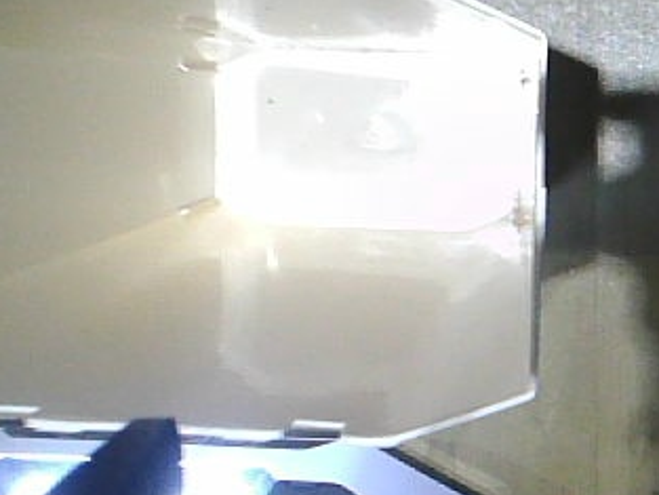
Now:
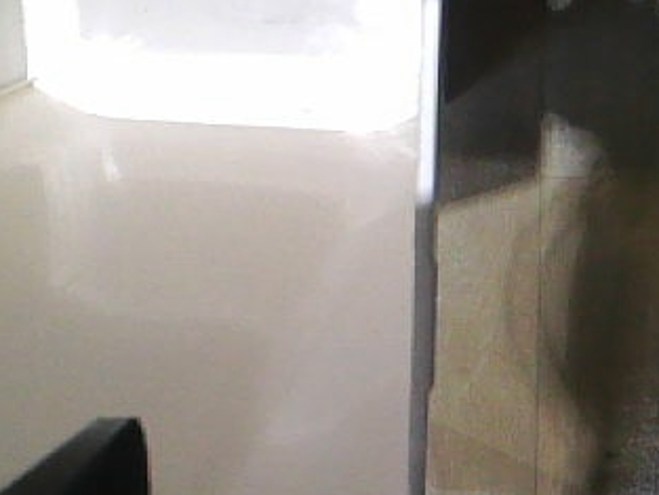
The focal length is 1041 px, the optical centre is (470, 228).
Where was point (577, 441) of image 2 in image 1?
[630, 480]
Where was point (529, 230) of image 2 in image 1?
[587, 306]
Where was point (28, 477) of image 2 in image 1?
on the gripper
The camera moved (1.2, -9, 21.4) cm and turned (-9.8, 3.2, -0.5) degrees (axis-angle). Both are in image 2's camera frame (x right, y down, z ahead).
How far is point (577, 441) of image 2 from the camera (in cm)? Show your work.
In image 1: (630, 480)
Lens distortion: small
With the camera's turn undone = (630, 480) rotated by (9.8, -3.2, 0.5) degrees = (566, 297)
Parallax in y = 297 - 441 = -144 px
Pixels from centre = 297 - 228 = 69 px
Depth = (focal length * move down - pixels from centre * move ahead) / parallax = (1041 * (-9) - 69 * 21.4) / (-144) = (-9369 - 1476.6) / (-144) = -10845.6 / (-144) = 75.3 cm
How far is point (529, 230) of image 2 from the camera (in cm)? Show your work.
In image 1: (587, 306)
Lens distortion: small
With the camera's turn undone = (587, 306) rotated by (9.8, -3.2, 0.5) degrees = (529, 128)
Parallax in y = 128 - 230 = -102 px
Pixels from centre = 128 - 228 = -100 px
Depth = (focal length * move down - pixels from centre * move ahead) / parallax = (1041 * (-9) - (-100) * 21.4) / (-102) = (-9369 - (-2140)) / (-102) = -7229 / (-102) = 70.9 cm
